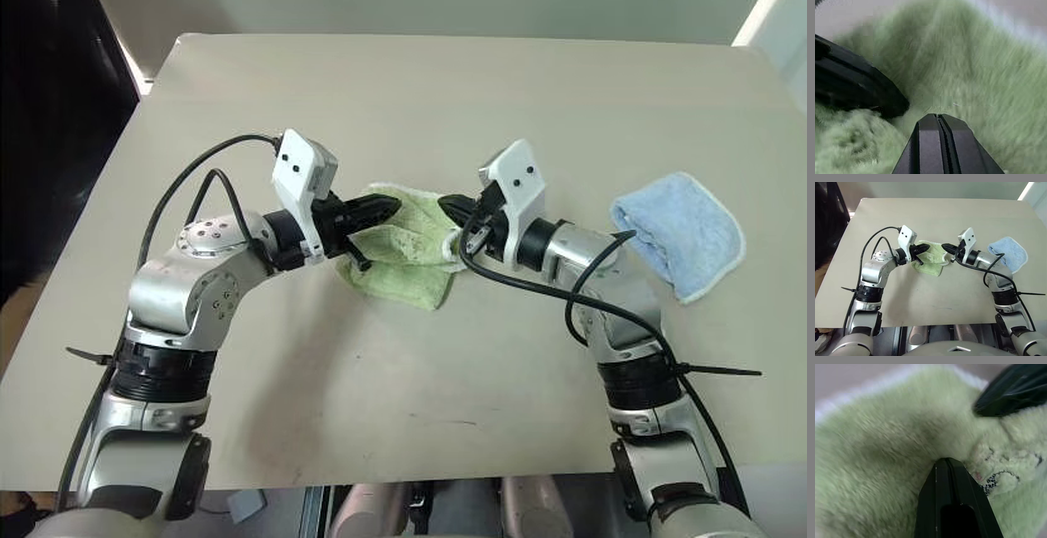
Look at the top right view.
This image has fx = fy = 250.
<question>For my depth test, please say which of the towel located at (995,83) and point (990,170) is the farther object. Reply in plain English.</question>
<answer>The farther one is the towel located at (995,83).</answer>
<question>If I'm looking through this camera, how far away is point (834,150)? Reply in plain English.</question>
<answer>The depth is 8.8 cm.</answer>
<question>How far from the camera would you say point (934,158) is? Reply in plain English.</question>
<answer>About 6.5 cm.</answer>
<question>Is point (871,167) more distant from the camera than 4 cm? Yes or no?</question>
<answer>Yes</answer>
<question>what depth is point (1043,152) at
Reply in plain English.</question>
<answer>Its depth is about 9.1 cm.</answer>
<question>I want to know how far point (1032,114) is from the towel located at (995,83). Reply in plain English.</question>
<answer>I get 2.1 cm.</answer>
<question>i need the depth for point (1032,114)
Reply in plain English.</question>
<answer>Its depth is about 10.0 cm.</answer>
